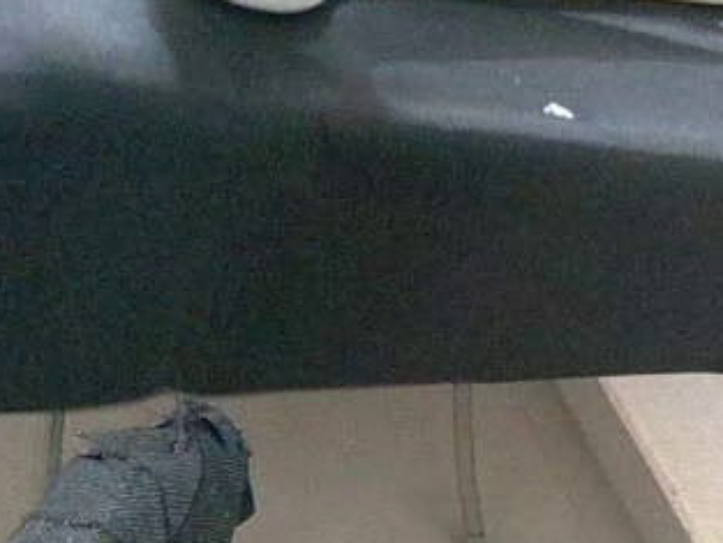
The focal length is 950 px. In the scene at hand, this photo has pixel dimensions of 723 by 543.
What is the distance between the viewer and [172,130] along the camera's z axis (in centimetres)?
22.5

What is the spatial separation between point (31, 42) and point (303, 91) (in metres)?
0.062

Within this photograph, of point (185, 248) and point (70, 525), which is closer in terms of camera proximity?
point (70, 525)

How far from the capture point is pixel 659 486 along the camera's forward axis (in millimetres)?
1055

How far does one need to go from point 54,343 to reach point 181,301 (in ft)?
0.114

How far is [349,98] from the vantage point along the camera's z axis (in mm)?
247

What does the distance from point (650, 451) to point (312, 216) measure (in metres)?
0.964

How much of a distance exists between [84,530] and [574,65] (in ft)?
0.872

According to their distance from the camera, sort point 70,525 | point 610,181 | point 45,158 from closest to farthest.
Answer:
1. point 70,525
2. point 45,158
3. point 610,181

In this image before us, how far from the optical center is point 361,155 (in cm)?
24.6

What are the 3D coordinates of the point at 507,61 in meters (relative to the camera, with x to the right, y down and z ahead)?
(0.045, -0.065, 0.290)

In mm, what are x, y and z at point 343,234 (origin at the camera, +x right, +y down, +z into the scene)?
(-5, -10, 261)

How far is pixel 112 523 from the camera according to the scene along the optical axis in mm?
73

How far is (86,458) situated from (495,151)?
196mm

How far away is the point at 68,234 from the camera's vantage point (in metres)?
0.234

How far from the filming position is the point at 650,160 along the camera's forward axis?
0.953 feet

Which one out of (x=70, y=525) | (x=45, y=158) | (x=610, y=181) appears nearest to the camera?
(x=70, y=525)

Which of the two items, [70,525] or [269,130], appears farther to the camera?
[269,130]

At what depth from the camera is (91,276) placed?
245mm

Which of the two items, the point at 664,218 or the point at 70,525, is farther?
the point at 664,218

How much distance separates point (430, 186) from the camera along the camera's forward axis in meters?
0.260

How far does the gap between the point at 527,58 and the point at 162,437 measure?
235 mm

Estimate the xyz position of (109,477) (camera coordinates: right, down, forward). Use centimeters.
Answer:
(-2.1, 1.7, 8.0)
